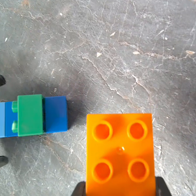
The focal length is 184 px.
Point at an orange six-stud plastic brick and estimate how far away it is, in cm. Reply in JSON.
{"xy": [119, 149], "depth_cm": 8.7}
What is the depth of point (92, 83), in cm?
19.3
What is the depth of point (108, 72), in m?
0.18
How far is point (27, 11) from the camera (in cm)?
25.3
